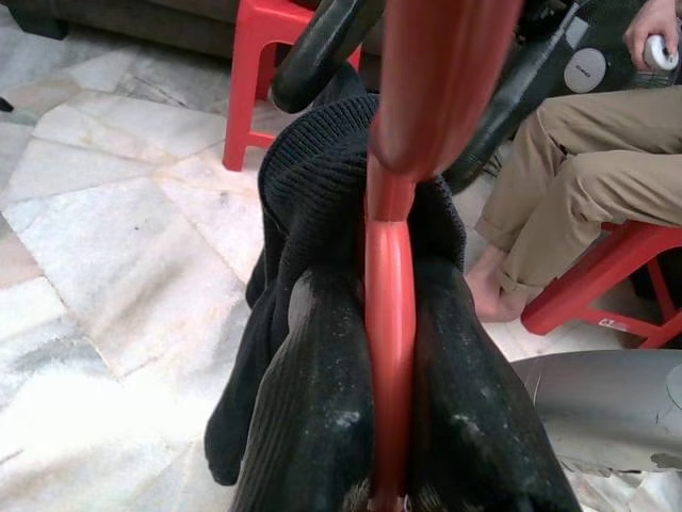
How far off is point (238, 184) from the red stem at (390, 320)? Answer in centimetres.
115.0 centimetres.
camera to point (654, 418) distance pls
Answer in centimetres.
27.8 centimetres.
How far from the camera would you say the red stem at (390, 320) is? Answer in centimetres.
6.4 centimetres.
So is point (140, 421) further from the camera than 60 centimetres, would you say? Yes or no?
Yes.
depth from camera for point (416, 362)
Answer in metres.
0.064 metres.
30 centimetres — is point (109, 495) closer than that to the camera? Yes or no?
No.
